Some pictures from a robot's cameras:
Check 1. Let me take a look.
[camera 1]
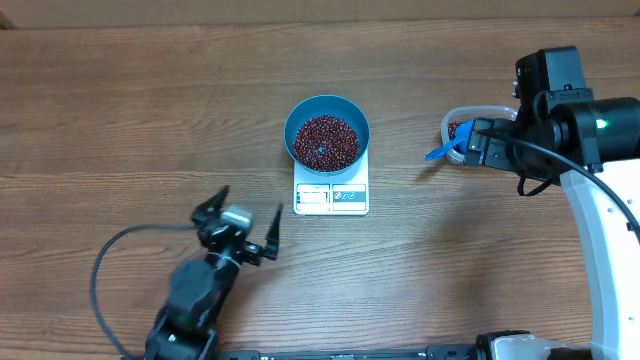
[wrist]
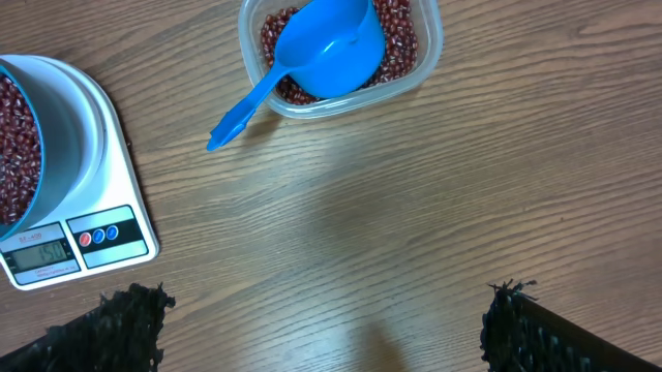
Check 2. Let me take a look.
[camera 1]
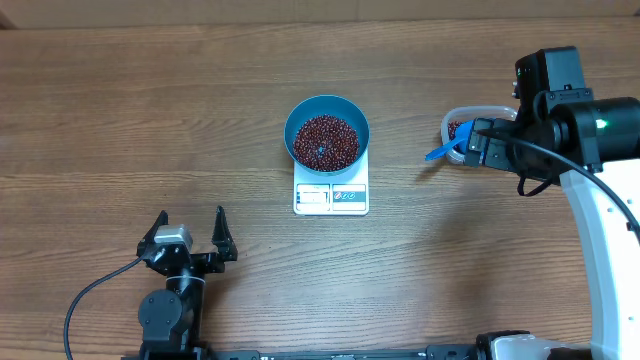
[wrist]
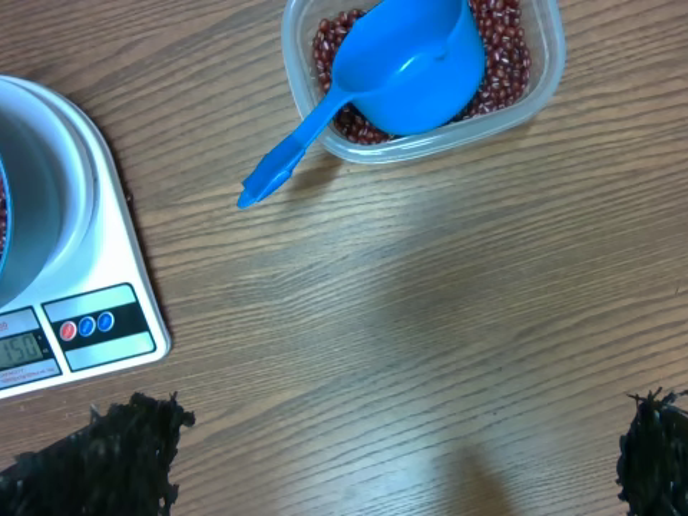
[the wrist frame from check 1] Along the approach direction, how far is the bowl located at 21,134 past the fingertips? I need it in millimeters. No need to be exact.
203 millimeters
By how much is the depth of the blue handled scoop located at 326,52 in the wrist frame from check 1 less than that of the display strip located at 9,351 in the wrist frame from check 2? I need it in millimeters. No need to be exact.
93 millimeters
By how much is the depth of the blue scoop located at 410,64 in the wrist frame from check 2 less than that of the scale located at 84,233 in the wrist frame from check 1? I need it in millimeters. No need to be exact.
93 millimeters
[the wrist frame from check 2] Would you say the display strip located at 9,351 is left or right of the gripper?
left
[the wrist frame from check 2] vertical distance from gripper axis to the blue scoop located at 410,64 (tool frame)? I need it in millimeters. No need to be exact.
61 millimeters up
